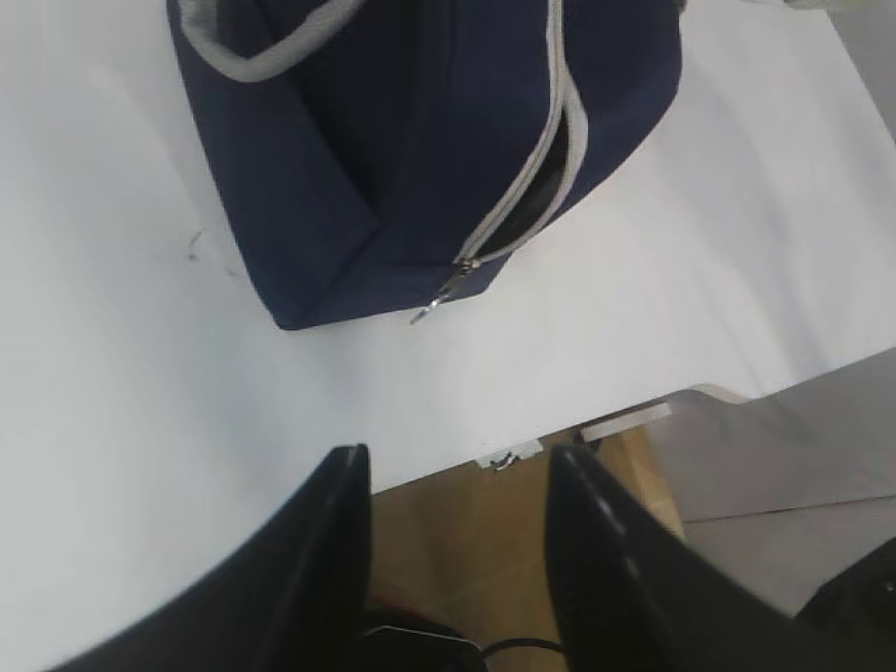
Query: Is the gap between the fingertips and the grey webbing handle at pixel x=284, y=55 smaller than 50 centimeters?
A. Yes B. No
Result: A
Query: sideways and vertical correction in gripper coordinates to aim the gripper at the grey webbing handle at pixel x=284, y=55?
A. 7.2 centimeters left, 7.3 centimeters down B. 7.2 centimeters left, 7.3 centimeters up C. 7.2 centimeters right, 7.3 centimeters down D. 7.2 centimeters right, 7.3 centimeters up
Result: B
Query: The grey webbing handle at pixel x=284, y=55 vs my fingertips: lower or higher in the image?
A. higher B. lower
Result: A
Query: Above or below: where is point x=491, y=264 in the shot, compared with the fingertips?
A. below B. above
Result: B
